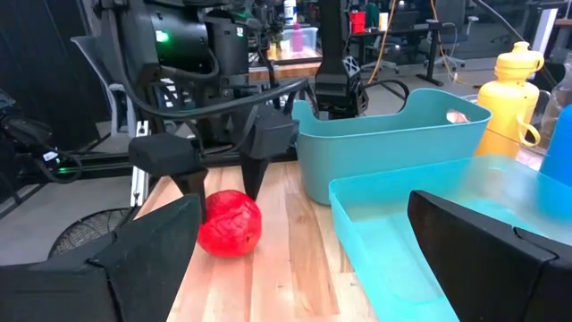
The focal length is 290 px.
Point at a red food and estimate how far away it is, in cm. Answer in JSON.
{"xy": [231, 229], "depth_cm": 32.1}
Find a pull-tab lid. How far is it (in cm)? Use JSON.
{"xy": [523, 58], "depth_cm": 38.4}
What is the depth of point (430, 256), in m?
0.095
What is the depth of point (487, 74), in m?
4.012
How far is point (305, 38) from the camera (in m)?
1.955
